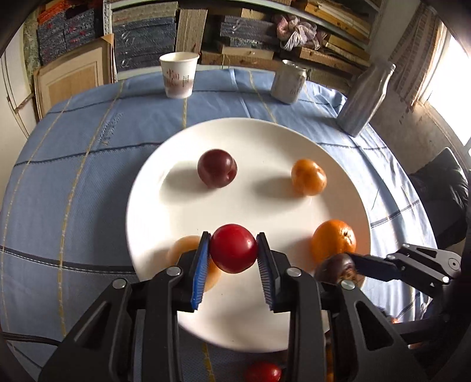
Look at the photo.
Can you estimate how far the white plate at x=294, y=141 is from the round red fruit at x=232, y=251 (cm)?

18.7 cm

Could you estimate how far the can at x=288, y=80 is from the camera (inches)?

11.9 in

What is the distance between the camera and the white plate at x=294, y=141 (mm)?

231 mm

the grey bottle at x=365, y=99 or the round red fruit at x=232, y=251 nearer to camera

the round red fruit

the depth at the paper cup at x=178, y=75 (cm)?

25.5 cm

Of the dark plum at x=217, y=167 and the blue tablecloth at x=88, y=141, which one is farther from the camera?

the blue tablecloth

